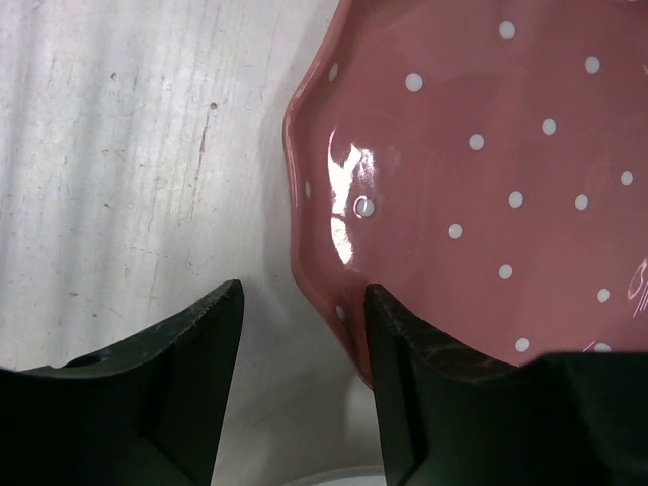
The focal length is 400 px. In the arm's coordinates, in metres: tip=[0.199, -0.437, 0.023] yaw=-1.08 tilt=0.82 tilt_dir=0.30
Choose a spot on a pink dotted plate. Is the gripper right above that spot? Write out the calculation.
Pink dotted plate: pixel (467, 136)
Spot straight below the gripper: (302, 291)
Offset right in the image ≈ 0.066 m
Offset up in the image ≈ 0.059 m
Image right, in the arm's axes = (cos(yaw), sin(yaw)) = (cos(-1.08), sin(-1.08)) = (0.471, -0.882)
Image up, in the arm's axes = (-sin(yaw), cos(yaw)) = (0.882, 0.471)
Move = offset right · image right + offset up · image up = 0.066 · (0.471, -0.882) + 0.059 · (0.882, 0.471) = (0.083, -0.030) m
New position = tip + move = (0.199, -0.437) + (0.083, -0.030) = (0.282, -0.467) m
Length of the move = √(0.083² + (-0.030)²) = 0.088 m
Lined up (within 0.02 m)? 0.088 ≥ 0.02, so no
